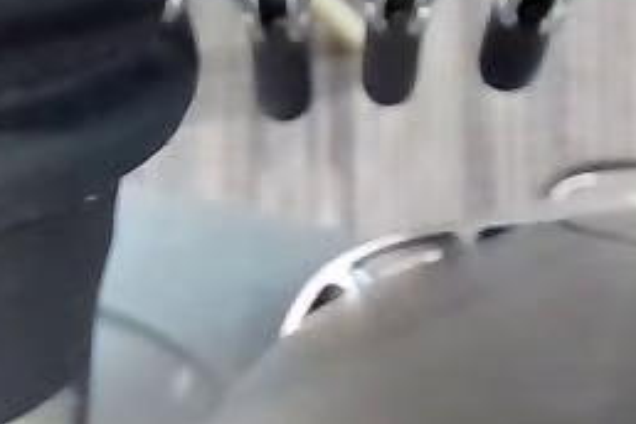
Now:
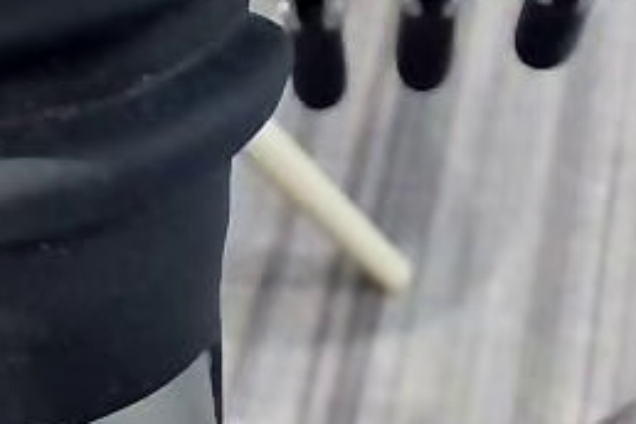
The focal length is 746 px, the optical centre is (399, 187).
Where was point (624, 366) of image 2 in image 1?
hidden
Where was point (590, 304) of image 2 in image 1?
hidden
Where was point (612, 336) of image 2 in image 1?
hidden
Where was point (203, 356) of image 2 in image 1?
on the gripper
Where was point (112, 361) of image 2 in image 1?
on the gripper
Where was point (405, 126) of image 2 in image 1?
out of view
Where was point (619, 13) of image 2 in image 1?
out of view
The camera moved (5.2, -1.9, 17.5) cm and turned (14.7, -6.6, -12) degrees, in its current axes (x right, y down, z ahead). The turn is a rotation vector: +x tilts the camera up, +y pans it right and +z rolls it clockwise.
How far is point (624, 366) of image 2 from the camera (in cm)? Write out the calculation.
Same point in image 1: hidden, so can't triangulate
Estimated depth ≈ 41.0 cm
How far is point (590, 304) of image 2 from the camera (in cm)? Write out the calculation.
Same point in image 1: hidden, so can't triangulate
Estimated depth ≈ 43.2 cm
